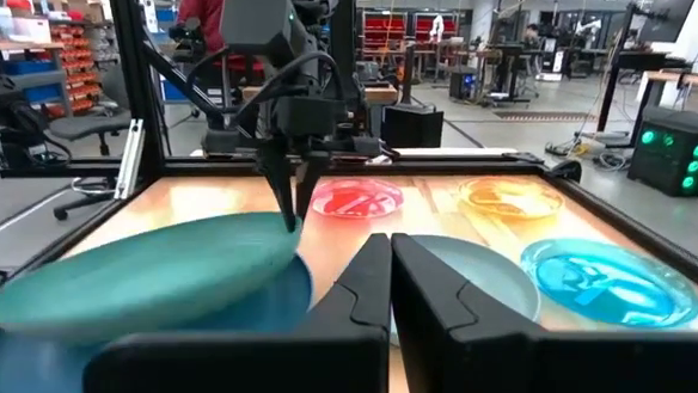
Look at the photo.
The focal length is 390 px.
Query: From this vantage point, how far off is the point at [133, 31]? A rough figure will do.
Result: Approx. 0.6 meters
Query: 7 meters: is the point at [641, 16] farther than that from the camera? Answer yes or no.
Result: No
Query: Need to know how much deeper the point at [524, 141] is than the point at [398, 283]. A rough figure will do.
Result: Approx. 3.3 meters
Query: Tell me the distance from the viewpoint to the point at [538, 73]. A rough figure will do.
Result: Approx. 4.9 meters
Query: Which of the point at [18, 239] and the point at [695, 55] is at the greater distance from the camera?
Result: The point at [695, 55]
